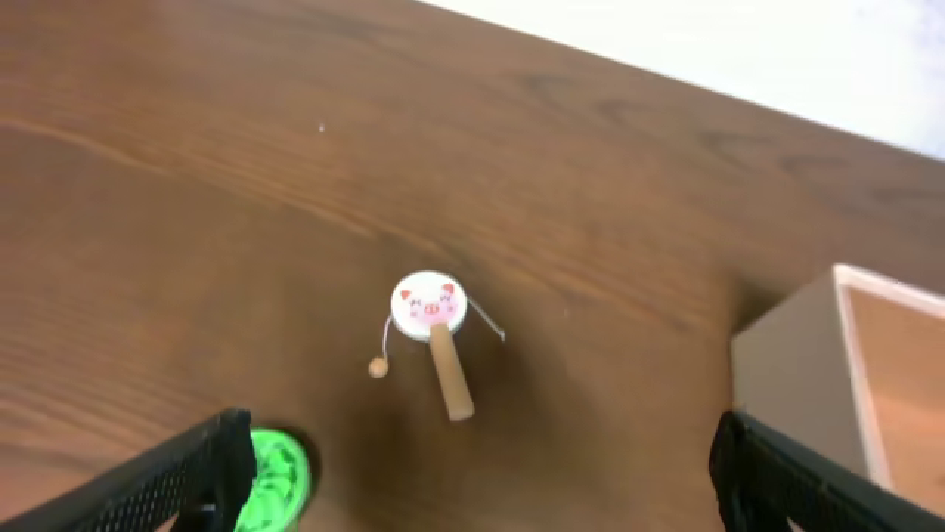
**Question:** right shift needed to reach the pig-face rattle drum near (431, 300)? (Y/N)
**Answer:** N

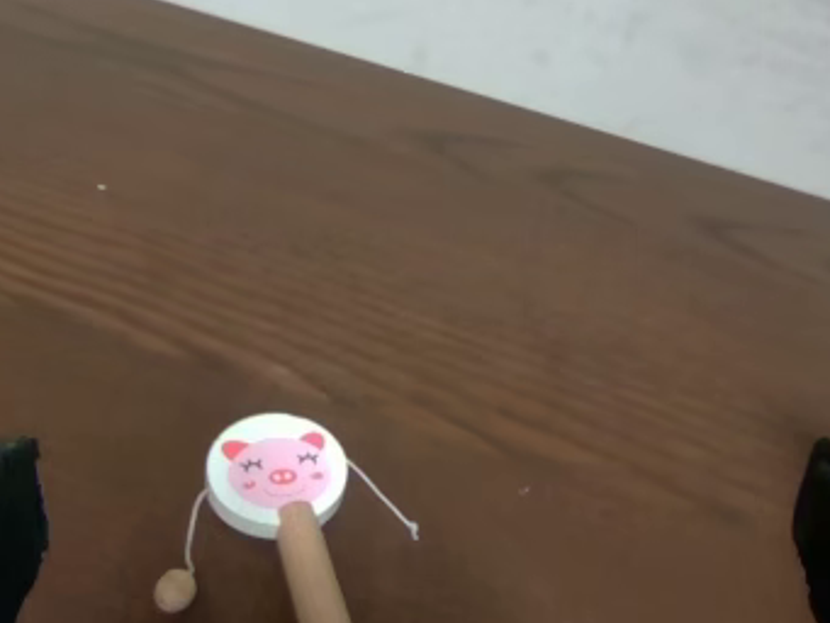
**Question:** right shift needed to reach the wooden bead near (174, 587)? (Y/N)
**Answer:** N

